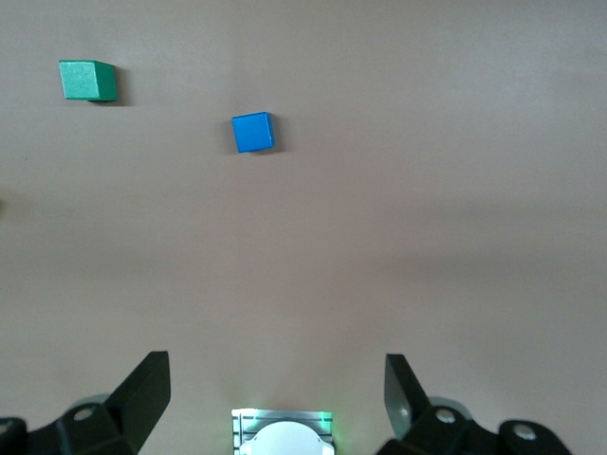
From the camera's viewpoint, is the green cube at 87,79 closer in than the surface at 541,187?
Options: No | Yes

Yes

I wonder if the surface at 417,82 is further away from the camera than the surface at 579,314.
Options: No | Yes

No

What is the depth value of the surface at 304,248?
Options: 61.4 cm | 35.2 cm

61.4 cm

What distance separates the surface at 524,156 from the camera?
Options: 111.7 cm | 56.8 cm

56.8 cm

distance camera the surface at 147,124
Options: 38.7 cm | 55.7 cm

55.7 cm

